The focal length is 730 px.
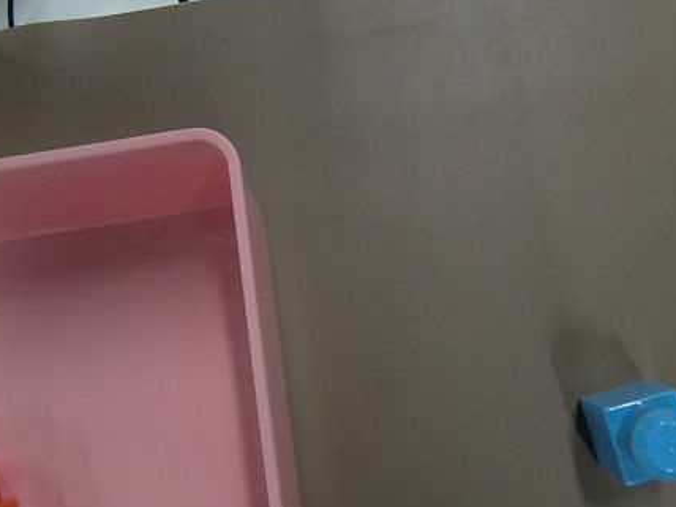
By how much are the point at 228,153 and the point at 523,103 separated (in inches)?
6.43

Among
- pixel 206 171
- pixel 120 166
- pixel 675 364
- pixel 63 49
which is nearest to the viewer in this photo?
pixel 120 166

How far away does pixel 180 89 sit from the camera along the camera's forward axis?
35.3 centimetres

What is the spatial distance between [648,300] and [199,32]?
0.812 feet

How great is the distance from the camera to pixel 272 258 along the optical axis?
1.127 ft

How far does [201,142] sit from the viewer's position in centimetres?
24.6

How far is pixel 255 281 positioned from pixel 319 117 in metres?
0.13

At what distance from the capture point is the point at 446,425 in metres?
0.33

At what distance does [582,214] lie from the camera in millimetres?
336

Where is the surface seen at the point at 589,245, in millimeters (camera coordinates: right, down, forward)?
(116, -4, 334)

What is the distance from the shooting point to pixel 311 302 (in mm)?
340

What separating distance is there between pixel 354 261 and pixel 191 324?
0.08 m

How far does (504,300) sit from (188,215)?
0.15 m

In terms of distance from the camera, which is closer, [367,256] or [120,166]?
[120,166]

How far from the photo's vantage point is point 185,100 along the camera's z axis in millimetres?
352

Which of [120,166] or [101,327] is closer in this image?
[120,166]

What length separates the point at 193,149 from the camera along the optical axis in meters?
0.25

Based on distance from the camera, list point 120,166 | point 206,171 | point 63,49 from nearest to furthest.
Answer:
point 120,166 < point 206,171 < point 63,49

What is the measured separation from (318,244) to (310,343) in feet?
0.15

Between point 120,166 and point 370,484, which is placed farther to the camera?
point 370,484

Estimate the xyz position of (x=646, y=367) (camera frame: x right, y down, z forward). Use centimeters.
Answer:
(13.9, 5.1, 32.8)

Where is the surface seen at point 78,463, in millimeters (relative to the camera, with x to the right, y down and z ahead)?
(-117, 95, 339)

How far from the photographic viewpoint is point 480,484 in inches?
12.94
